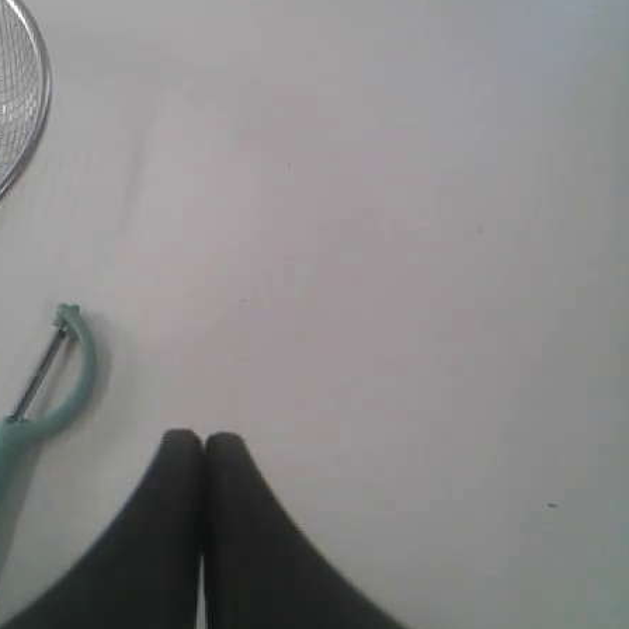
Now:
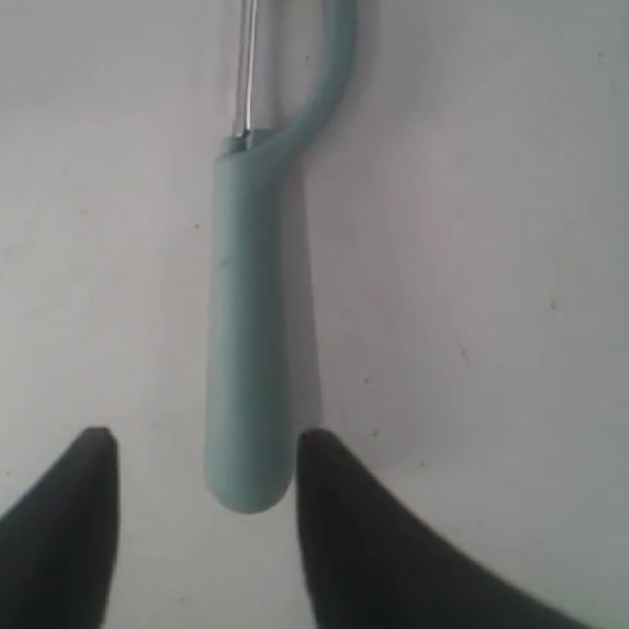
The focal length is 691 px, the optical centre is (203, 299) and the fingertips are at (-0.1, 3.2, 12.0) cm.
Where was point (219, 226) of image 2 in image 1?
out of view
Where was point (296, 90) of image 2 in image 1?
[55, 405]
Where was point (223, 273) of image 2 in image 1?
out of view
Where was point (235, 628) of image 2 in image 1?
out of view
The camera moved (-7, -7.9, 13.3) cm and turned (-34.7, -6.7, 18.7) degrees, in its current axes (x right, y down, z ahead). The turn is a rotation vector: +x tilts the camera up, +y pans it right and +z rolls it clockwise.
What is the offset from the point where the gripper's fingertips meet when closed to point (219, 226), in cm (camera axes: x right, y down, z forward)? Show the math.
Match in image 1: out of view, so can't triangulate
Depth ~ 18.1 cm
Right of the camera = (x - centre x) * depth / focal length = (219 - 203) * 18.1 / 691 = 0.4 cm
Down from the camera = (y - centre y) * depth / focal length = (226 - 299) * 18.1 / 691 = -1.9 cm
From the fingertips = (right, down, depth) - fingertips = (0.4, -1.9, 18.1) - (-0.1, 3.2, 12.0) = (0.5, -5.1, 6.1) cm
Between the fingers? no
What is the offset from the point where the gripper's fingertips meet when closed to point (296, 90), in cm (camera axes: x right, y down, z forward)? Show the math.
Match in image 1: (55, 405)
Lens distortion: small
Without the rotation = (55, 405) rotated by (34.7, 6.7, -18.7) degrees = (102, 6)
Disparity in x = 102 - 296 = -194 px
Pixels from centre = 102 - 203 = -101 px
Depth = (focal length * move right - pixels from centre * move ahead) / disparity = (691 * (-7) - (-101) * 13.3) / (-194) = (-4837 - (-1343.3)) / (-194) = -3493.7 / (-194) = 18.0 cm
Right of the camera = (x - centre x) * depth / focal length = (296 - 203) * 18.0 / 691 = 2.4 cm
Down from the camera = (y - centre y) * depth / focal length = (90 - 299) * 18.0 / 691 = -5.4 cm
From the fingertips = (right, down, depth) - fingertips = (2.4, -5.4, 18.0) - (-0.1, 3.2, 12.0) = (2.5, -8.6, 6.0) cm
Between the fingers? no
